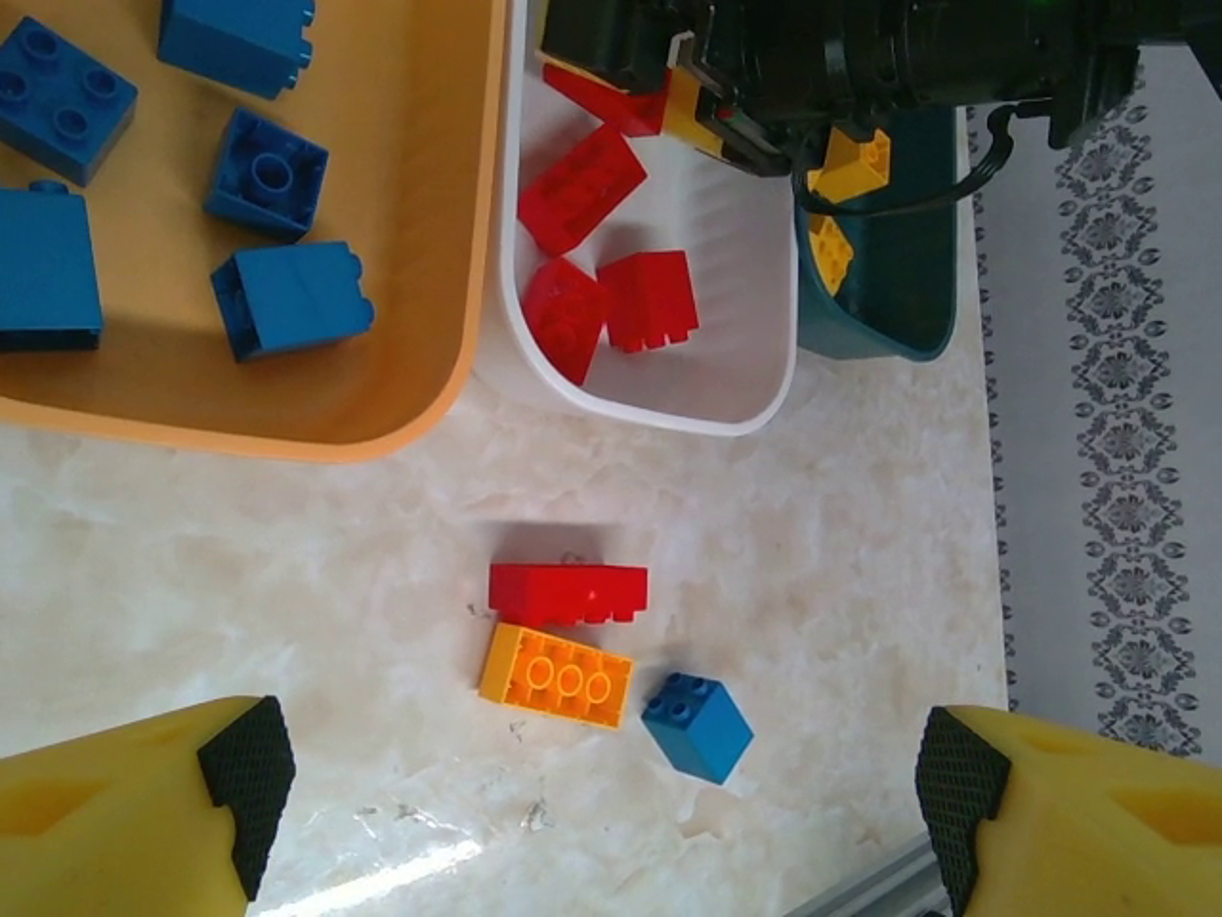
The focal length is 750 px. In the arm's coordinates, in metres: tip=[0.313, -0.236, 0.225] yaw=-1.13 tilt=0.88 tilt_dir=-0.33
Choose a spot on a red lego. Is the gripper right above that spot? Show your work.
Red lego: pixel (575, 195)
Going straight down, the gripper lands at: (201, 624)
Offset right in the image ≈ 0.131 m
Offset up in the image ≈ 0.184 m
Image right, in the arm's axes = (cos(yaw), sin(yaw)) = (cos(-1.13), sin(-1.13)) = (0.427, -0.904)
Image up, in the arm's axes = (-sin(yaw), cos(yaw)) = (0.904, 0.427)
Move = offset right × image right + offset up × image up = 0.131 × (0.427, -0.904) + 0.184 × (0.904, 0.427) = (0.222, -0.040) m
Target = tip + move = (0.313, -0.236) + (0.222, -0.040) = (0.535, -0.276) m
Distance to move = √(0.222² + (-0.040)²) = 0.226 m
Lined up (within 0.02 m)? 0.226 ≥ 0.02, so no
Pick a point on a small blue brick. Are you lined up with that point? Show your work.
Small blue brick: pixel (291, 297)
Going straight down, the gripper lands at: (201, 624)
Offset right in the image ≈ 0.011 m
Offset up in the image ≈ 0.107 m
Image right, in the arm's axes = (cos(yaw), sin(yaw)) = (cos(-1.13), sin(-1.13)) = (0.427, -0.904)
Image up, in the arm's axes = (-sin(yaw), cos(yaw)) = (0.904, 0.427)
Move = offset right × image right + offset up × image up = 0.011 × (0.427, -0.904) + 0.107 × (0.904, 0.427) = (0.101, 0.036) m
Target = tip + move = (0.313, -0.236) + (0.101, 0.036) = (0.414, -0.200) m
Distance to move = √(0.101² + 0.036²) = 0.107 m
Lined up (within 0.02 m)? 0.107 ≥ 0.02, so no
